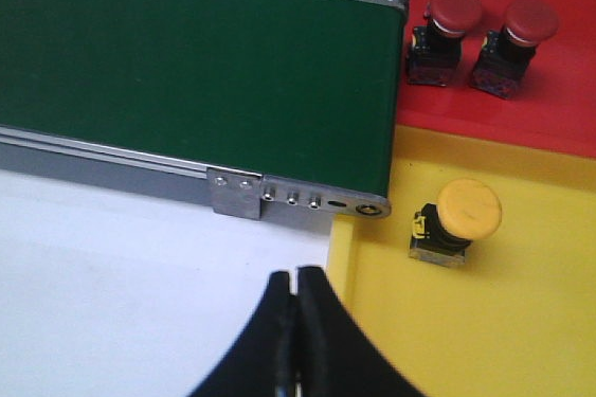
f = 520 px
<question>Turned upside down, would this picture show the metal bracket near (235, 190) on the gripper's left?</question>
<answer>No</answer>
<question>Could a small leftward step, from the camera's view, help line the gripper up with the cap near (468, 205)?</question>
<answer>No</answer>
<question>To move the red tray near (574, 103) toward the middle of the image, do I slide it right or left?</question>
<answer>Left</answer>
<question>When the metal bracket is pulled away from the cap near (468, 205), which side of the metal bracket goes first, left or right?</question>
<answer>Left</answer>
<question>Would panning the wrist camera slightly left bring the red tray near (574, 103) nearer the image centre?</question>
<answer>No</answer>
